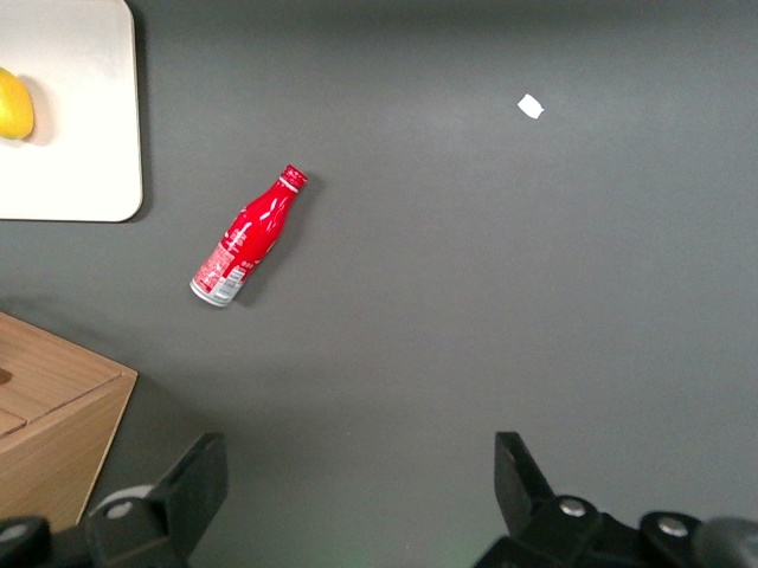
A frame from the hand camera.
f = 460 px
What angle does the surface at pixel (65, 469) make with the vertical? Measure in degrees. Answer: About 3°
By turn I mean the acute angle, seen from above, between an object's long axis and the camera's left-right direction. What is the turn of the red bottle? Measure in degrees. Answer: About 53°
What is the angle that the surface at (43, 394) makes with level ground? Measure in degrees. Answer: About 89°
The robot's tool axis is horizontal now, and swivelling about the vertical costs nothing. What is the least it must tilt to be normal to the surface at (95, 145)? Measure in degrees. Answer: About 89°
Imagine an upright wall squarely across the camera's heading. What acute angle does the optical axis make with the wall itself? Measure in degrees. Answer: About 7°
